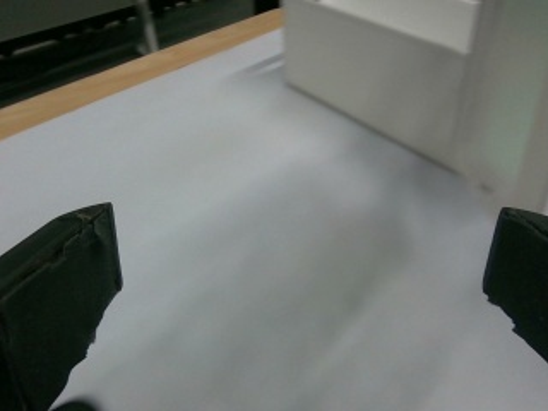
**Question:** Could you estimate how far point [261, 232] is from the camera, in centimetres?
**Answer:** roughly 26.2 centimetres

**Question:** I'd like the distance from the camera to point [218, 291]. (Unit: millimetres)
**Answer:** roughly 229 millimetres

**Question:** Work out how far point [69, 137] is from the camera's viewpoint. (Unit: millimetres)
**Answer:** roughly 334 millimetres

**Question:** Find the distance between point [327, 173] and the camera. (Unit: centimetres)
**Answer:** roughly 30.5 centimetres

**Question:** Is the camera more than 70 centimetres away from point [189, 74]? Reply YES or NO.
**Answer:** NO

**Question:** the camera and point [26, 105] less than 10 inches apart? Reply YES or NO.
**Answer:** NO

